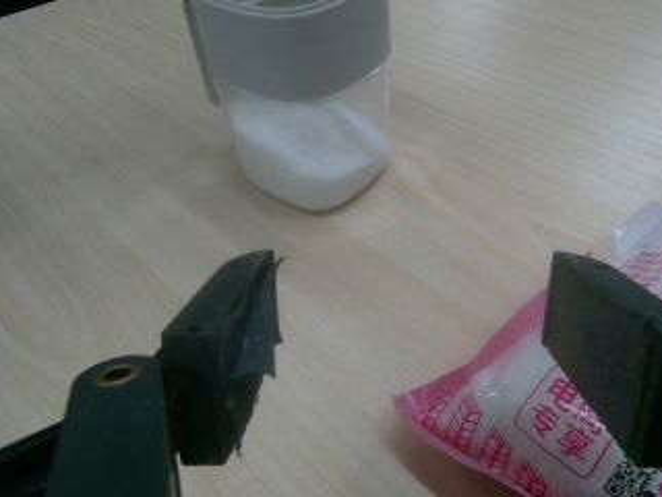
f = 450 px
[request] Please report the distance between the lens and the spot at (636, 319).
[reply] 6.7 cm
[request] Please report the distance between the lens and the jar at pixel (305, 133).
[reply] 20.8 cm
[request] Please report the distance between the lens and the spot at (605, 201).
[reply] 22.7 cm
